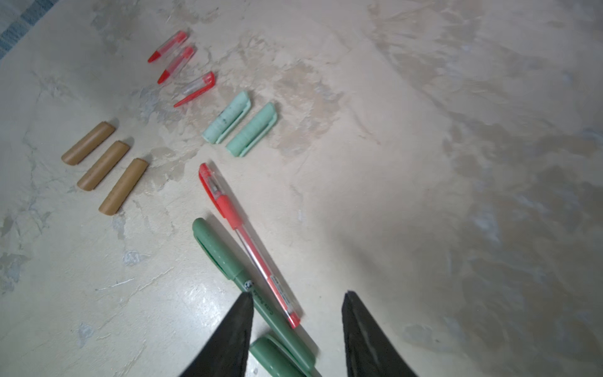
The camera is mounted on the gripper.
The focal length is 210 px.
Fingertips to the red pen seen at [223, 203], what's the distance? Reply in plain English. Close to 0.115 m.
